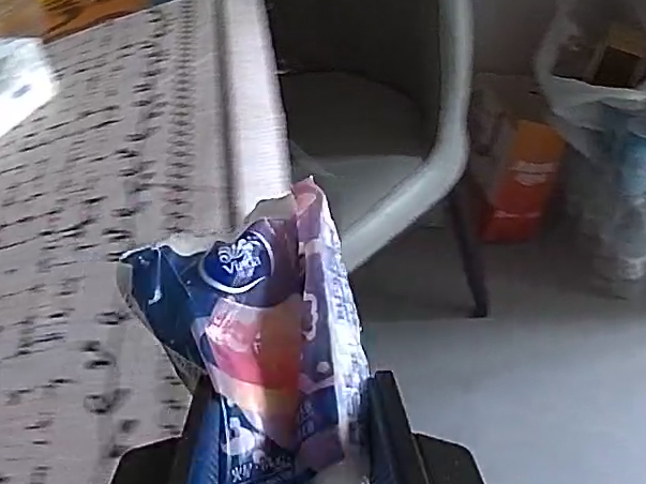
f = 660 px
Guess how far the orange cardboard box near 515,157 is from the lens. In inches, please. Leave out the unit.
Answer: 44.0
